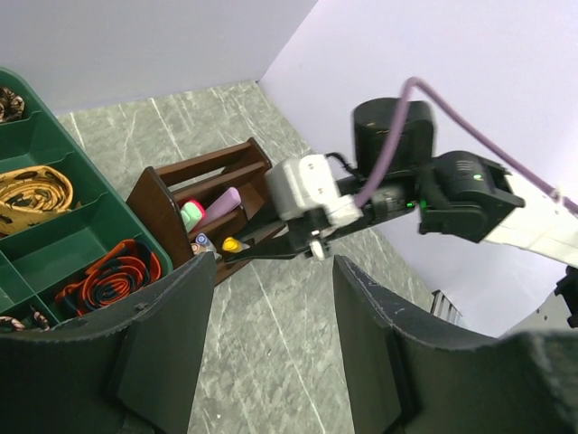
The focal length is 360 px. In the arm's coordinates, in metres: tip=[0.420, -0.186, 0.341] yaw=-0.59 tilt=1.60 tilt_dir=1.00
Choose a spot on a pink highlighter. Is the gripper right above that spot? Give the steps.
Pink highlighter: pixel (229, 199)
Where the gripper would land: (98, 410)
Offset right in the picture ≈ 0.051 m
Offset up in the picture ≈ 0.221 m
Picture right, in the arm's axes = (cos(yaw), sin(yaw)) = (cos(-0.59), sin(-0.59)) = (0.831, -0.556)
Picture up, in the arm's axes = (-sin(yaw), cos(yaw)) = (0.556, 0.831)
Move = offset right × picture right + offset up × picture up = 0.051 × (0.831, -0.556) + 0.221 × (0.556, 0.831) = (0.165, 0.155) m
Goal = tip + move = (0.420, -0.186) + (0.165, 0.155) = (0.585, -0.031) m
Distance to move = √(0.165² + 0.155²) = 0.226 m
Lined up (within 0.02 m)? 0.226 ≥ 0.02, so no
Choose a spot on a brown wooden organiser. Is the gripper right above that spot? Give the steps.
Brown wooden organiser: pixel (155, 199)
Where the gripper would land: (98, 410)
Offset right in the picture ≈ -0.030 m (as if seen from straight overhead; perspective puts the point's pixel right of the landing spot)
Offset up in the picture ≈ 0.180 m
Picture right, in the arm's axes = (cos(yaw), sin(yaw)) = (cos(-0.59), sin(-0.59)) = (0.831, -0.556)
Picture up, in the arm's axes = (-sin(yaw), cos(yaw)) = (0.556, 0.831)
Move = offset right × picture right + offset up × picture up = -0.030 × (0.831, -0.556) + 0.180 × (0.556, 0.831) = (0.075, 0.166) m
Goal = tip + move = (0.420, -0.186) + (0.075, 0.166) = (0.495, -0.020) m
Distance to move = √(0.075² + 0.166²) = 0.182 m
Lined up (within 0.02 m)? 0.182 ≥ 0.02, so no
